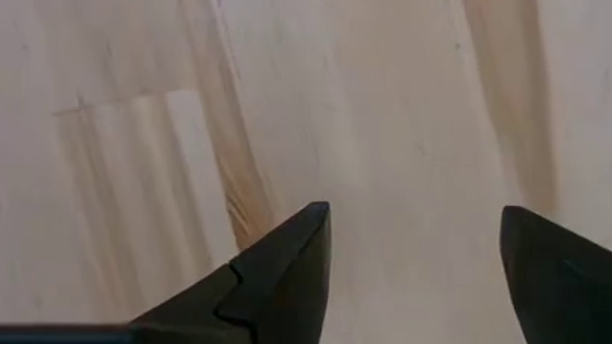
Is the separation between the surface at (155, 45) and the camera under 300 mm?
yep
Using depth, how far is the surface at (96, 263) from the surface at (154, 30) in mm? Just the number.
71
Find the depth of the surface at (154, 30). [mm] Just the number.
153
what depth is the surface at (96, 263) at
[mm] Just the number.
151
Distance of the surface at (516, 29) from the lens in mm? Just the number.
167
